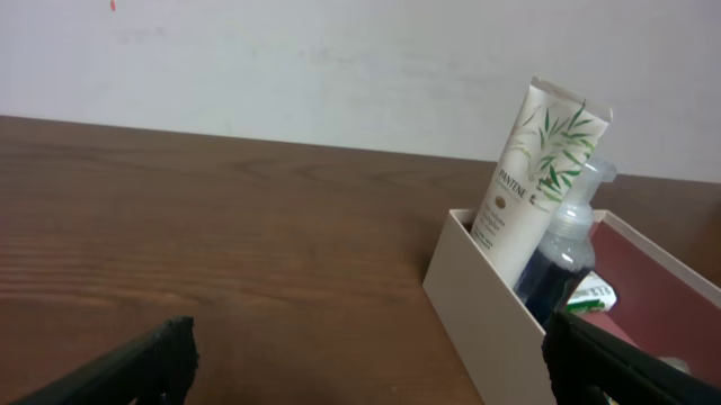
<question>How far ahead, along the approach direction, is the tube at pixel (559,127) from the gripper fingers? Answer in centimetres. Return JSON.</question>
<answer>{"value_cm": 15.5}</answer>
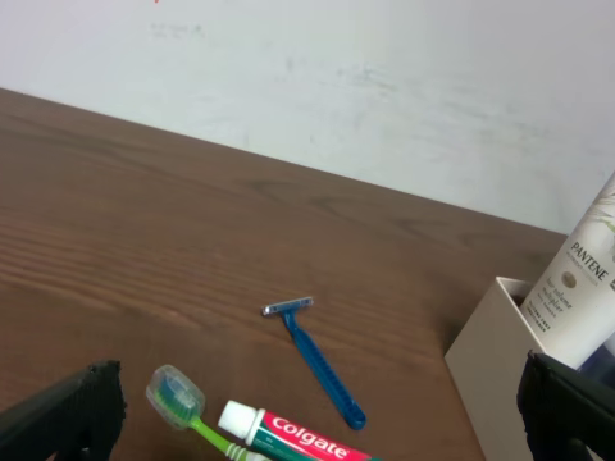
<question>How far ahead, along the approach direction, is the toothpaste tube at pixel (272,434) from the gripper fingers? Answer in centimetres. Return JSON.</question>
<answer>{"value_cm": 9.5}</answer>
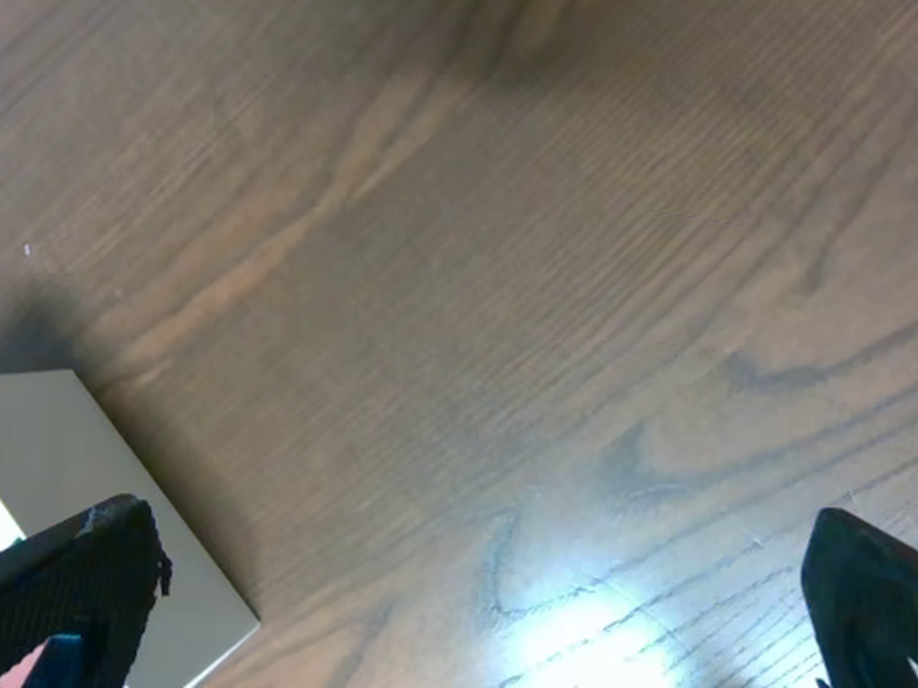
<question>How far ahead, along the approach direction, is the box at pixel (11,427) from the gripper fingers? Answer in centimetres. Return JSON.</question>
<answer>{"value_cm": 20.4}</answer>
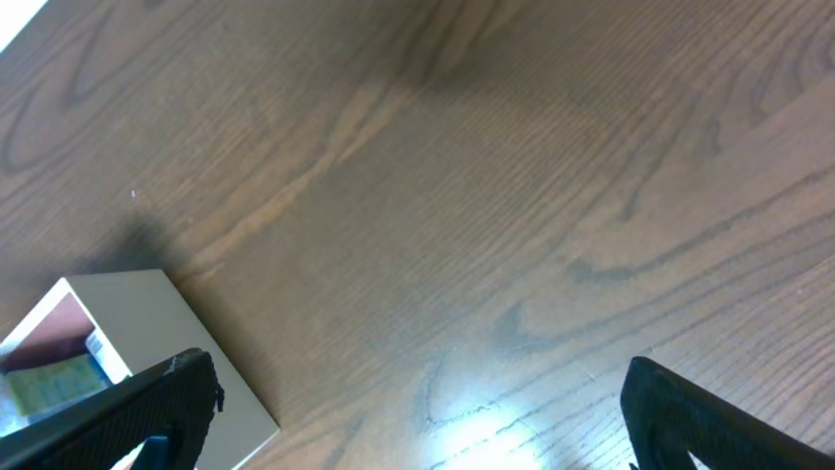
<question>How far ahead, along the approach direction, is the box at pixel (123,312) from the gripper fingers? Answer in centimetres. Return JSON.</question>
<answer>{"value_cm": 19.9}</answer>
